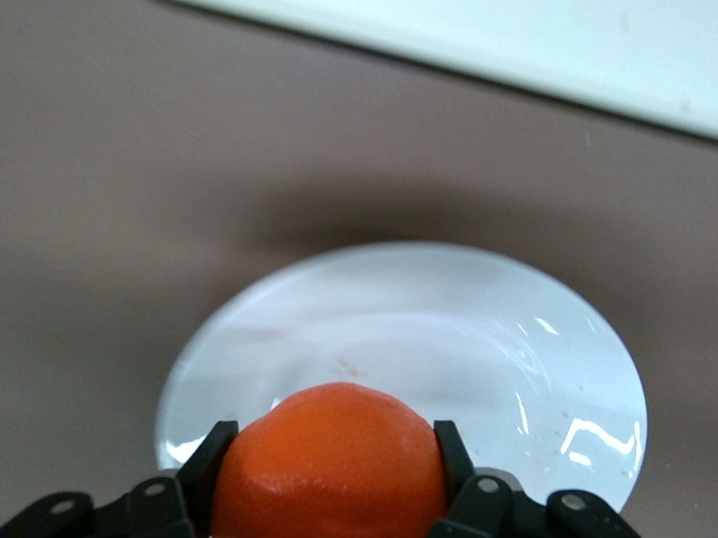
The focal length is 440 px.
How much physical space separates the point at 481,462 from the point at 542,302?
10.8 centimetres

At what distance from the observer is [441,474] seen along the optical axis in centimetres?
12.2

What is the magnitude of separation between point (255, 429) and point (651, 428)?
9.03 inches

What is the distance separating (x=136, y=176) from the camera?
18.4cm

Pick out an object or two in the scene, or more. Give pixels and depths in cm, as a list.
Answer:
- orange (331, 465): 11.4 cm
- plate (539, 336): 21.0 cm

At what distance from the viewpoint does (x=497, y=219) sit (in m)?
0.19

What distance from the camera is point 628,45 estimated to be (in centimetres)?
16.4

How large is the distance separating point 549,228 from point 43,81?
21.8cm

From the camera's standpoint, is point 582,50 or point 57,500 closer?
point 57,500

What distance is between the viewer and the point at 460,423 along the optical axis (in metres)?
0.24

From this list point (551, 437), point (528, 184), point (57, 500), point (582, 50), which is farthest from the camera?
point (551, 437)

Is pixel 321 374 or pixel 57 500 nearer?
pixel 57 500

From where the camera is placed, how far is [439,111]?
17.6cm

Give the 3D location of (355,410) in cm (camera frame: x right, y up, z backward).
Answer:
(-0.2, -4.1, -13.0)

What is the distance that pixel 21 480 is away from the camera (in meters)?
0.25

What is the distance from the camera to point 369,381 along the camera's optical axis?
22.5cm

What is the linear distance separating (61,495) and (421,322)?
5.86 inches

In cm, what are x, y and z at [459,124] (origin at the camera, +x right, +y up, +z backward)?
(4.0, 6.1, -17.8)
